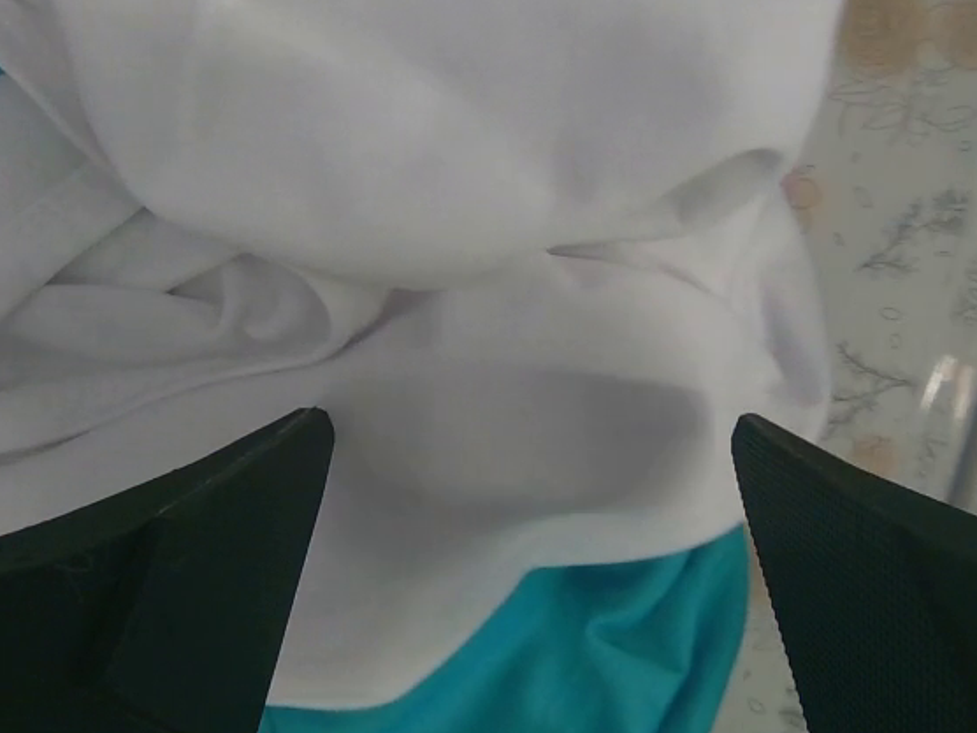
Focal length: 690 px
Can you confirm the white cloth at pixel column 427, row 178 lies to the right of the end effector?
No.

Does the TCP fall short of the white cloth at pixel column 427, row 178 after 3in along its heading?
No.

